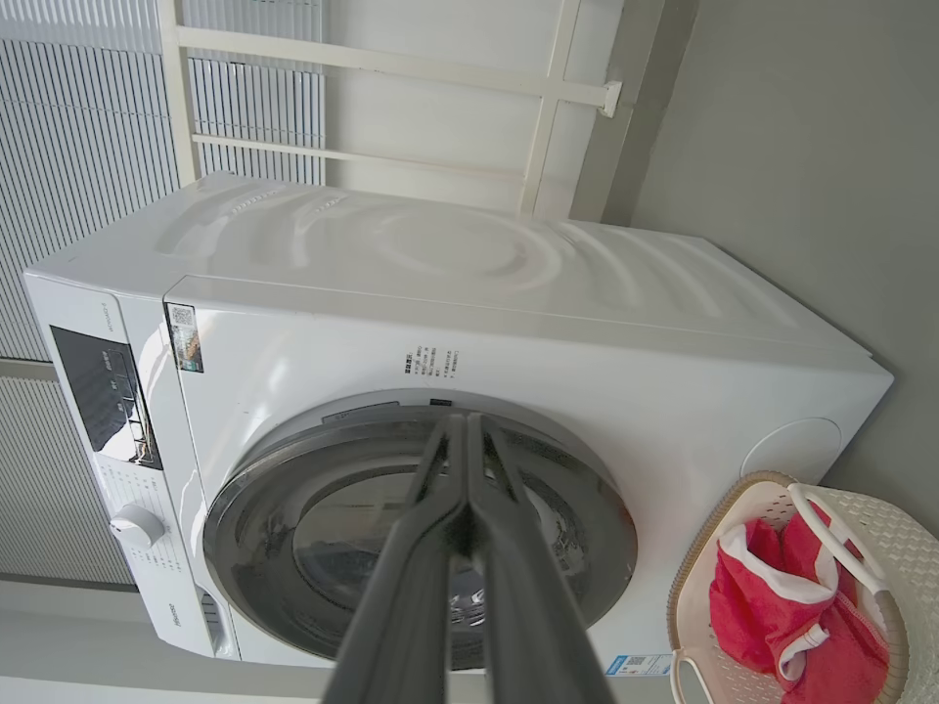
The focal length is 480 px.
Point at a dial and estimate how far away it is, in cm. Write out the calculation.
Location: (137, 526)
Endpoints: (120, 509), (154, 543)
Apparent size = √((154 − 120)² + (543 − 509)²) = 48 px
True size ≈ 5.8 cm
Distance = focal length × true size / apparent size = 480 × 5.8 / 48 = 58.0 cm
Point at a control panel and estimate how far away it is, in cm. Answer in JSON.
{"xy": [106, 397], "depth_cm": 47.8}
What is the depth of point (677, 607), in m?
0.608
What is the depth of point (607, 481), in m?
0.479
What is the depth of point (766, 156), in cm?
74.1
